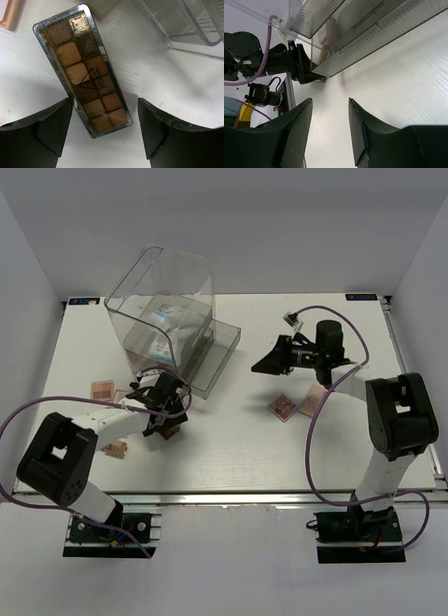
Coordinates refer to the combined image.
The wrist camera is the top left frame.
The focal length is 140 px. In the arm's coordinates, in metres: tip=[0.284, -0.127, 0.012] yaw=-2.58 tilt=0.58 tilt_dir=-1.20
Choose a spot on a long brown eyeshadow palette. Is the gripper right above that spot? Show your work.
Long brown eyeshadow palette: at (84, 69)
Spot straight below the gripper: (104, 100)
Gap right in the image ≈ -0.019 m
Gap up in the image ≈ 0.036 m
Image right, in the arm's axes = (cos(yaw), sin(yaw)) = (cos(-2.58), sin(-2.58)) = (-0.846, -0.533)
Image up, in the arm's axes = (-sin(yaw), cos(yaw)) = (0.533, -0.846)
Move = gap right * image right + gap up * image up = -0.019 * (-0.846, -0.533) + 0.036 * (0.533, -0.846) = (0.035, -0.020) m
New position = tip + move = (0.284, -0.127) + (0.035, -0.020) = (0.319, -0.147) m
Length of the move = sqrt(0.035^2 + (-0.020)^2) = 0.040 m
Lined up (within 0.02 m)? 0.040 >= 0.02, so no
